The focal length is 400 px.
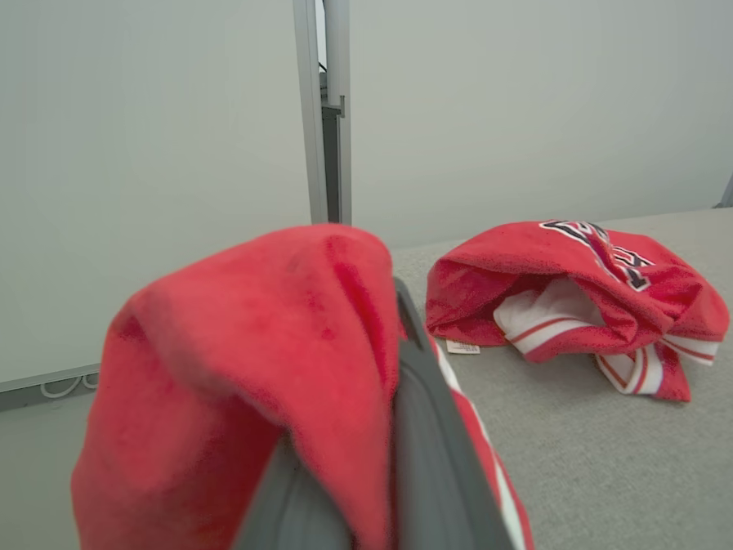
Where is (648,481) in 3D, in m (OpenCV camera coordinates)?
(0.157, 0.116, 0.215)

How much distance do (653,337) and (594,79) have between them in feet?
2.279

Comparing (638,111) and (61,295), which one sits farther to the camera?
(638,111)

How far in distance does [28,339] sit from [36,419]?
0.534ft

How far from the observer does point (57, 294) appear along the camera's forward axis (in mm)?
637

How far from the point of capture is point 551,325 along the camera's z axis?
0.251m

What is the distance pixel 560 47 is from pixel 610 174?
0.323 metres

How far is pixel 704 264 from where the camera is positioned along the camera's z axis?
409 mm

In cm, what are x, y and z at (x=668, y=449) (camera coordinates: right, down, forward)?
(18.0, 10.4, 22.9)

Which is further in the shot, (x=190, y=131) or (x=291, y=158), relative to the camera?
(x=291, y=158)

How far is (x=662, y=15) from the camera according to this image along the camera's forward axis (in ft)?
2.279

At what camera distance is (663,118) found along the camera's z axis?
820 mm

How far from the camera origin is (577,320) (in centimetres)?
24.6

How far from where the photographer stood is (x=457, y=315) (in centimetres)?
31.1

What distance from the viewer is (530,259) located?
24.2 centimetres

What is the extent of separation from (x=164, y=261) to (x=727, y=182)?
133.7cm

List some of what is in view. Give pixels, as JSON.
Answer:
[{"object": "crumpled red jersey", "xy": [578, 297]}]

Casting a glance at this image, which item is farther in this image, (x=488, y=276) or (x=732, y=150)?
(x=732, y=150)
